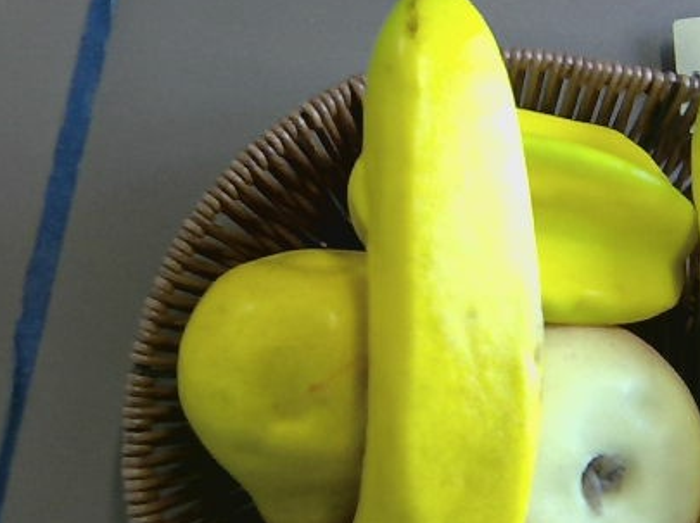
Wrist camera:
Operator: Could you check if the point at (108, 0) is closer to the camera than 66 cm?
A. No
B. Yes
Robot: B
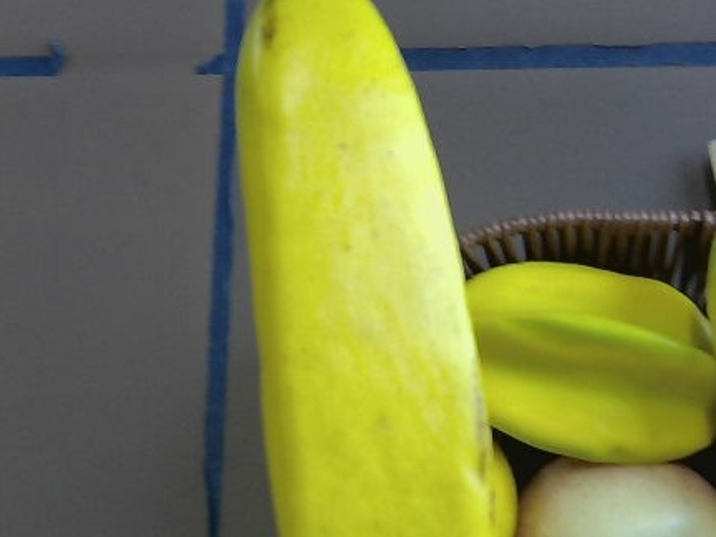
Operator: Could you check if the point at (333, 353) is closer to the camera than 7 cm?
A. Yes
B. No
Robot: B
